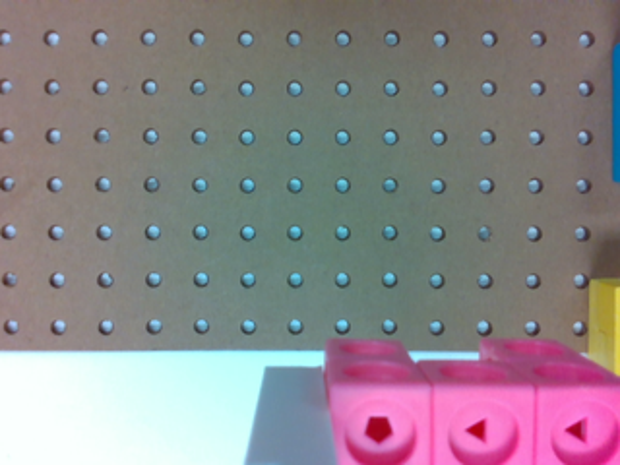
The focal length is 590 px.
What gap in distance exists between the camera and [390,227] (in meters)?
0.319

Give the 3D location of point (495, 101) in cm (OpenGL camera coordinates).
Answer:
(9.6, 6.8, -31.3)

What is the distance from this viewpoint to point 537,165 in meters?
0.315

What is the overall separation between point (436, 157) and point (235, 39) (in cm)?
12.2

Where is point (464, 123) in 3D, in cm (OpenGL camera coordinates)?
(8.0, 5.7, -31.4)

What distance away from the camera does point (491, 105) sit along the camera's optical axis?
314 millimetres

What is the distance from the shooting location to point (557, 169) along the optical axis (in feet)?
1.035

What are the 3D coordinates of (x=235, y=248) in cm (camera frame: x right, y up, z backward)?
(-4.1, -0.9, -31.7)

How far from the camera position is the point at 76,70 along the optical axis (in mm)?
312

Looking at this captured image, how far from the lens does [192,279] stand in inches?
12.50

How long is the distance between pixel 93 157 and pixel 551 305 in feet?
0.835

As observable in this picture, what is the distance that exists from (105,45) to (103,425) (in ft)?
0.661

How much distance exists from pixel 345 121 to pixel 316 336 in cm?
11.6

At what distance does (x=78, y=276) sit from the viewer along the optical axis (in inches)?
12.50

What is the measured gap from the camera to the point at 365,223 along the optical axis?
31.6cm

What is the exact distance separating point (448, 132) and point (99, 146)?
184 millimetres

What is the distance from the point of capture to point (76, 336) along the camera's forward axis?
0.319m

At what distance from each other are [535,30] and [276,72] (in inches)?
5.39
